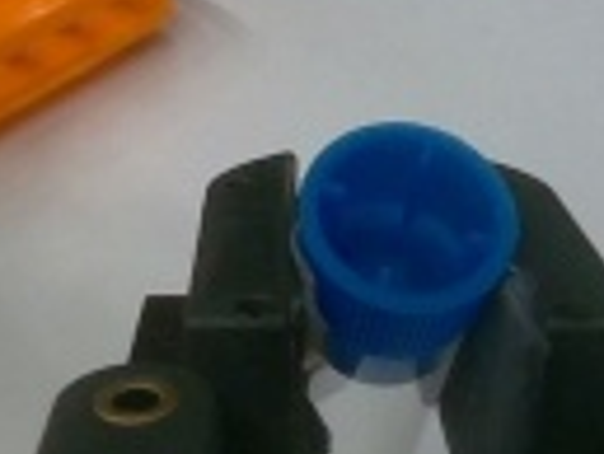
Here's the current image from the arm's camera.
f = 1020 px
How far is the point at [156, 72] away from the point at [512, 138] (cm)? 12.9 centimetres
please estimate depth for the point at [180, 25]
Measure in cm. 38.6 centimetres
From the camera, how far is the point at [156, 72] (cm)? 36.9 centimetres
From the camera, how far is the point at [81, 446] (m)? 0.067 metres
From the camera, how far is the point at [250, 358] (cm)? 7.6 centimetres
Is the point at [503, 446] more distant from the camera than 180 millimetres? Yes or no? No
